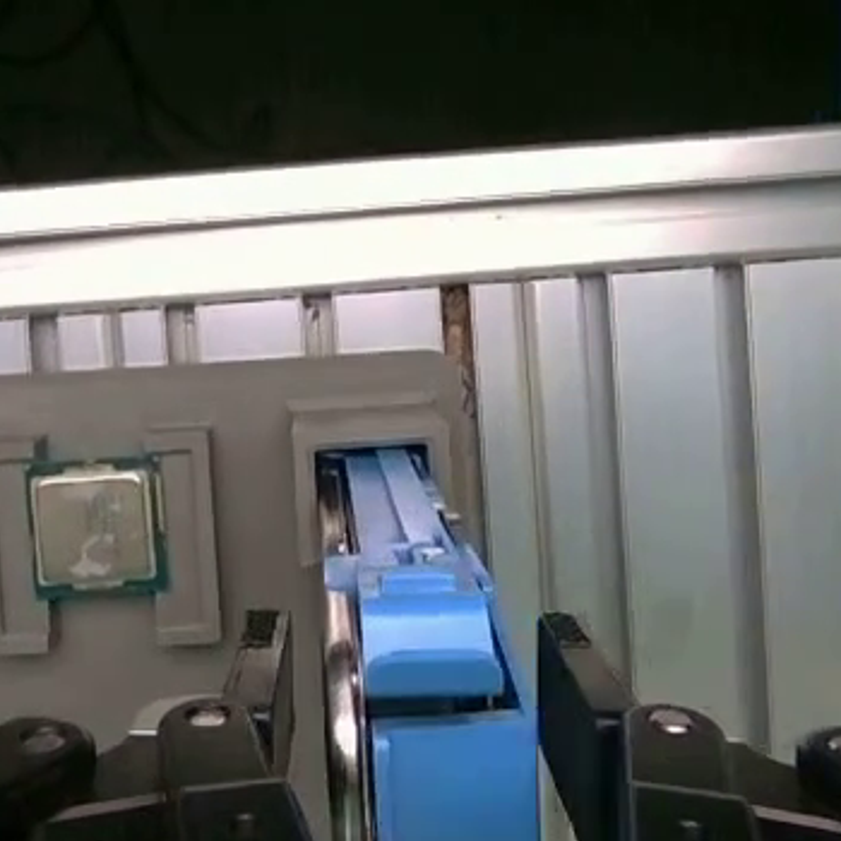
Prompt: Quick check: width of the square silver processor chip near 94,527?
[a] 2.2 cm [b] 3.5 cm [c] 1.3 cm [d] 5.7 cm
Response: [b]

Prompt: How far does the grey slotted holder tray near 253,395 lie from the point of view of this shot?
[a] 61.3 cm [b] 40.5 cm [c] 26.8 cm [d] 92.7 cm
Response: [c]

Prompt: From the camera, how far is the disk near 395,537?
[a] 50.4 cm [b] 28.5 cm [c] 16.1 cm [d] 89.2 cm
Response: [c]

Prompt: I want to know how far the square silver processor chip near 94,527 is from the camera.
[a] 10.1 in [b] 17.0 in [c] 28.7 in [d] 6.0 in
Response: [a]

